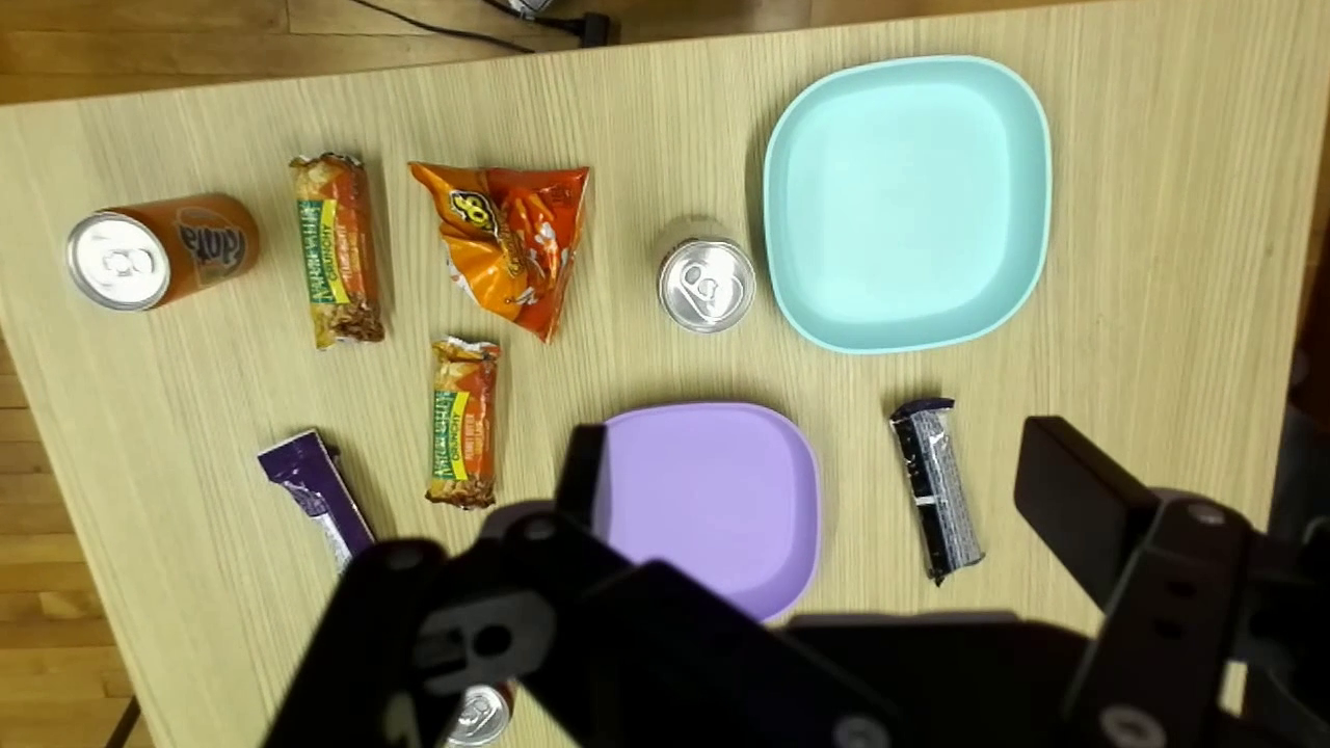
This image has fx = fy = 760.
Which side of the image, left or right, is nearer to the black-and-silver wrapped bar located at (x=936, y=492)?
right
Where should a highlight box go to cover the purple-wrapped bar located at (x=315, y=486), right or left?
left
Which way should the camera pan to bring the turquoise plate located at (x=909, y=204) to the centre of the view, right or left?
right
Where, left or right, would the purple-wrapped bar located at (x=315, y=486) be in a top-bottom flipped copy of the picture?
left
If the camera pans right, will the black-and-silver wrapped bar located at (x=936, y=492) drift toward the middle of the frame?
yes
